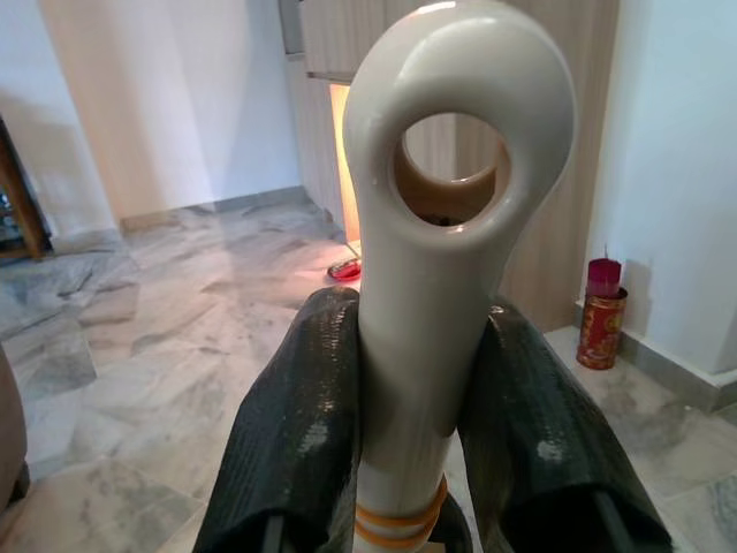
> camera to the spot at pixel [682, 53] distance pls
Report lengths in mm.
969
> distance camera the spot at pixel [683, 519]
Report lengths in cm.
87.8
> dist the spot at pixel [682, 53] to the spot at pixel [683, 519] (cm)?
92.2
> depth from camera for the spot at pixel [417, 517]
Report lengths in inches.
3.9
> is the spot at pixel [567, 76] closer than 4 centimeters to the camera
no
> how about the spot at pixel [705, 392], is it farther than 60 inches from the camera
no
